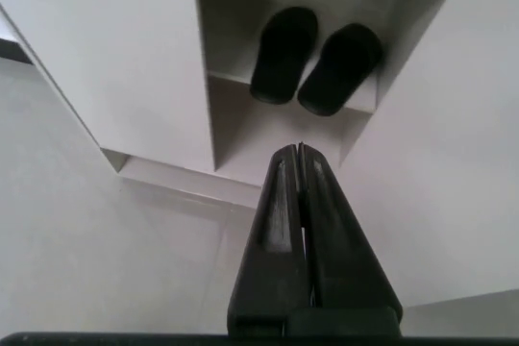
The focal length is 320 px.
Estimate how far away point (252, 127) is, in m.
0.762
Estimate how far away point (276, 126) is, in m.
0.759
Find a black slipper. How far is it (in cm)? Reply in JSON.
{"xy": [297, 43], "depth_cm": 55.7}
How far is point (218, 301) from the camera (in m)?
0.803
